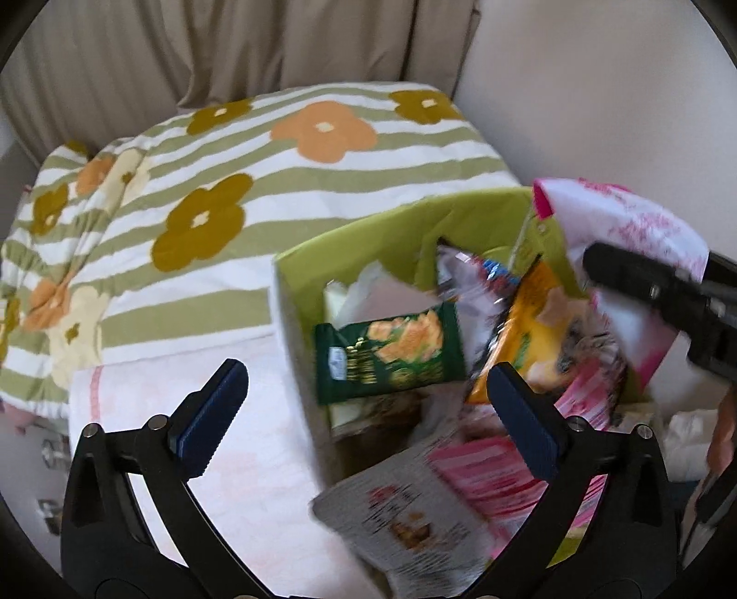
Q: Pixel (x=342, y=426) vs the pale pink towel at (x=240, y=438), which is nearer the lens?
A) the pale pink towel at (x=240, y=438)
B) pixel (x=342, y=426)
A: B) pixel (x=342, y=426)
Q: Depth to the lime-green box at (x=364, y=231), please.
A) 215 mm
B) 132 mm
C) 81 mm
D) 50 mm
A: A) 215 mm
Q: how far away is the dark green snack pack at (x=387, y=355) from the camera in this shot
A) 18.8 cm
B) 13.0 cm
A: A) 18.8 cm
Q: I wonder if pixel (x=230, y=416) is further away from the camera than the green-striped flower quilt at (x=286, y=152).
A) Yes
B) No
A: B) No
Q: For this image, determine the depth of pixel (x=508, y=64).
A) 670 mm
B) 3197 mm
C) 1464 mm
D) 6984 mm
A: A) 670 mm
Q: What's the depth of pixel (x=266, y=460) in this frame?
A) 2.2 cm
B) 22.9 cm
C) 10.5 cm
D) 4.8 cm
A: B) 22.9 cm
